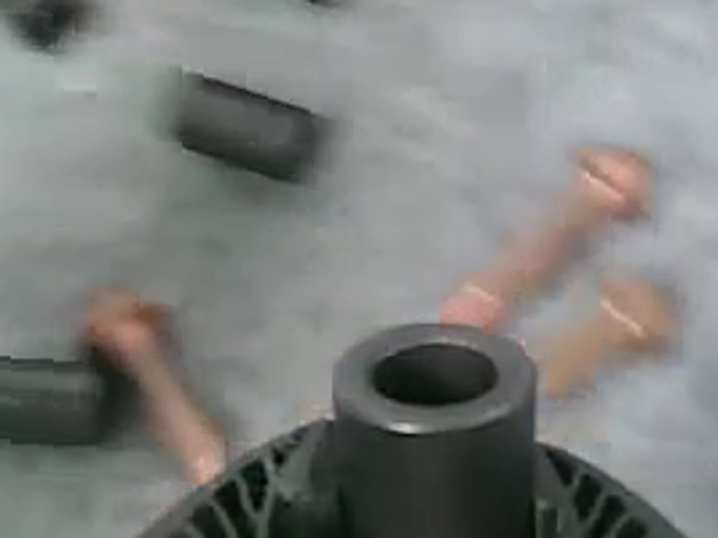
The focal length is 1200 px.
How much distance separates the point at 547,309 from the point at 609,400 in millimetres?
26

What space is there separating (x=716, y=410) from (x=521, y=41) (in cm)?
10.7

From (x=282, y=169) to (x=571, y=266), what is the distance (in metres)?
0.070

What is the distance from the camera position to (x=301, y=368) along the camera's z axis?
0.889 feet

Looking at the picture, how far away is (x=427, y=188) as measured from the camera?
28.6cm

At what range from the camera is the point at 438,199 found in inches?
11.17

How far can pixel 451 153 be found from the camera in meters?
0.289

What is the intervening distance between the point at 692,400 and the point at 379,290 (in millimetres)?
74

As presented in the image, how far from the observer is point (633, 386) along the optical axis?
255mm

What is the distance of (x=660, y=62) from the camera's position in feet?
0.952

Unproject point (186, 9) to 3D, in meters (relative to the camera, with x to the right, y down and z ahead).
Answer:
(-0.044, -0.067, 0.321)

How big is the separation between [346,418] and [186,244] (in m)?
0.184

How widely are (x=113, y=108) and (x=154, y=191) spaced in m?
0.027

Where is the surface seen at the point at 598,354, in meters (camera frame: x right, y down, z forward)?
(0.051, 0.018, 0.254)

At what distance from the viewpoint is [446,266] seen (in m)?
0.276

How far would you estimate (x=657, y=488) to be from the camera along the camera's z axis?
245 millimetres

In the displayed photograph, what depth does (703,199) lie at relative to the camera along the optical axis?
27.2cm

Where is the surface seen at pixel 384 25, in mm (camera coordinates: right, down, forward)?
(7, -62, 309)
